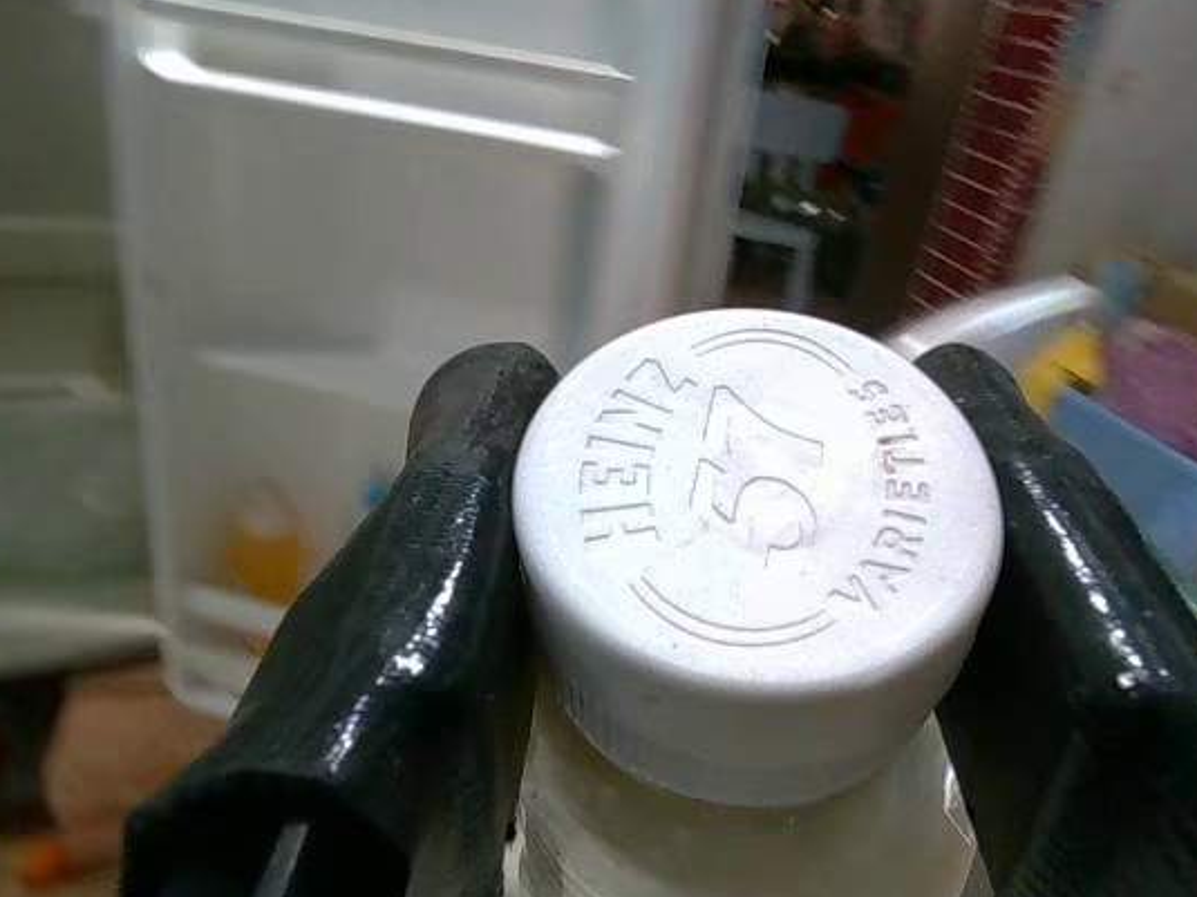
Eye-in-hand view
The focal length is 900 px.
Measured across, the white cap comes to 0.036 metres.
